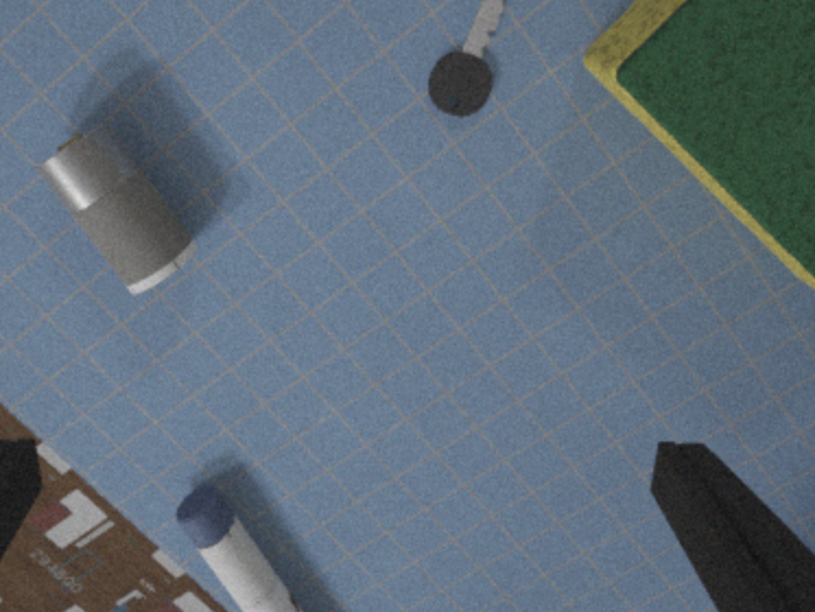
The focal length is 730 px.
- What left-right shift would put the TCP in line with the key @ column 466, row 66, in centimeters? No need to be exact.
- Right 4 centimeters
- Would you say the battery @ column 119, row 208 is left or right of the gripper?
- Left
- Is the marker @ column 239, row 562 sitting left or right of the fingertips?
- Left
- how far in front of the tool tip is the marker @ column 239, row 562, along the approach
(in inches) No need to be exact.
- Around 6 inches
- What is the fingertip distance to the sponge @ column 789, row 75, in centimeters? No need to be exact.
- Around 17 centimeters
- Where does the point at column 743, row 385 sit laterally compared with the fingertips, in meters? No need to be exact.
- Right 0.15 meters
